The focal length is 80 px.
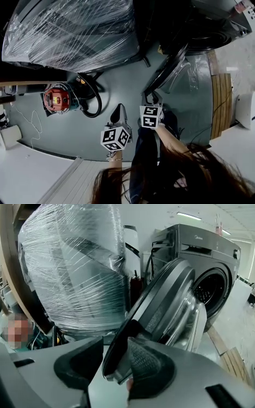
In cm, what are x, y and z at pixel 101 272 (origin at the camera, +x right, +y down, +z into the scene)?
(-12.0, -15.8, 35.0)

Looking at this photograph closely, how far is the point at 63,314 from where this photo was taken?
0.45 meters

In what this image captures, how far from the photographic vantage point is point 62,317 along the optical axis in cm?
47.0

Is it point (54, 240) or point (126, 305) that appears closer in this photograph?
point (54, 240)

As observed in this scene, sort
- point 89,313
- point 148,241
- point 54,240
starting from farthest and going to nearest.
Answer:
point 148,241 → point 89,313 → point 54,240

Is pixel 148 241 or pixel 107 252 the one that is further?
pixel 148 241

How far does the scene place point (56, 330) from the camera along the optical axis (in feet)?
1.67

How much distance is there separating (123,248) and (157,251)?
0.35 m

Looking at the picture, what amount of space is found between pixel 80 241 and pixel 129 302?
451 millimetres

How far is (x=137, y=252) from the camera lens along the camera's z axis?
3.442 feet

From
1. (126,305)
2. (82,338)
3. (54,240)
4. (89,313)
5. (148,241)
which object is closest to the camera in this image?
(54,240)

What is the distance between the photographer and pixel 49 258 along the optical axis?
24.8cm

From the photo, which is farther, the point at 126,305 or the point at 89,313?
the point at 126,305

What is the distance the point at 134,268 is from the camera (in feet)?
3.75

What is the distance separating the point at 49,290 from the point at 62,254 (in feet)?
0.77

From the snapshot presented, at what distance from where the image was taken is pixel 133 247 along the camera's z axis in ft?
3.24

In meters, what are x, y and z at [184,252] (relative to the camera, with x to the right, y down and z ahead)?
(0.279, -0.240, 0.304)

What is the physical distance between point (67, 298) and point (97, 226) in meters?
0.40

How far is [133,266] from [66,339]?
4.105 feet

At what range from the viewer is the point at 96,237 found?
0.888 feet

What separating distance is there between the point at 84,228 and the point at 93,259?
14.8 centimetres

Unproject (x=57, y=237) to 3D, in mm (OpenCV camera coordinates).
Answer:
(-301, -300, 208)

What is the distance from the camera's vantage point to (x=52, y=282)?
32.0 cm
